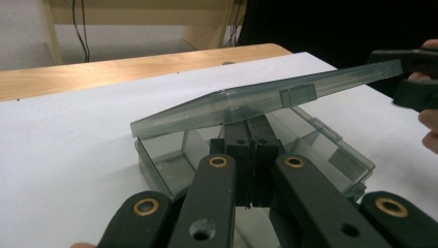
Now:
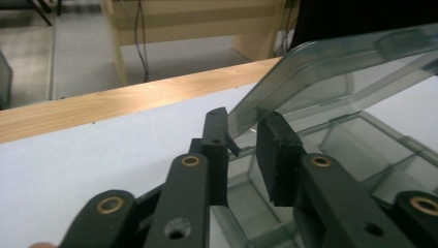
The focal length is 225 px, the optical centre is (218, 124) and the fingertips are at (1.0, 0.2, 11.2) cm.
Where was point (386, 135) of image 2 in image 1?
[300, 117]
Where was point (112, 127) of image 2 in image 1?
[41, 105]
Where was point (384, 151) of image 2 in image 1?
[295, 128]
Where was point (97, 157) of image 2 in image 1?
[23, 134]
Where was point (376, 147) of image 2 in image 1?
[290, 125]
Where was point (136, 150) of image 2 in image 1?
[70, 127]
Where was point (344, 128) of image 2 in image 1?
[272, 114]
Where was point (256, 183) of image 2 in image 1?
[189, 156]
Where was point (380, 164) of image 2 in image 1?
[291, 137]
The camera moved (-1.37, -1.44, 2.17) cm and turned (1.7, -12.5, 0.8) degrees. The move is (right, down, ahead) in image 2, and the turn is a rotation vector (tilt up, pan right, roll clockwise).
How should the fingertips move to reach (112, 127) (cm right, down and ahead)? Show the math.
In image 1: (41, 105)
Lens distortion: small, but the shift is too small to rely on once the turn is undone
Estimated depth: about 25.5 cm
Right of the camera: about -12.2 cm
Down from the camera: about 0.4 cm
From the fingertips = (right, down, depth) - fingertips = (-12.2, 0.4, 25.5) - (1.0, 0.2, 11.2) = (-13.2, 0.2, 14.3) cm
Between the fingers? no
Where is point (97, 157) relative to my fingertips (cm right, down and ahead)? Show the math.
In image 1: (23, 134)
Lens distortion: small
Corrected for the turn = (23, 134) rotated by (-1.7, 12.5, -0.8) degrees = (96, 141)
Shift in y = 141 - 157 = -16 px
Pixels from centre = 141 - 124 = 17 px
Depth = (focal length * move down - pixels from centre * move ahead) / shift = (225 * (-1.44) - 17 * 2.17) / (-16) = (-324 - 36.89) / (-16) = -360.89 / (-16) = 22.6 cm
Right of the camera: about -12.3 cm
Down from the camera: about 3.4 cm
From the fingertips = (right, down, depth) - fingertips = (-12.3, 3.4, 22.6) - (1.0, 0.2, 11.2) = (-13.3, 3.2, 11.4) cm
Between the fingers? no
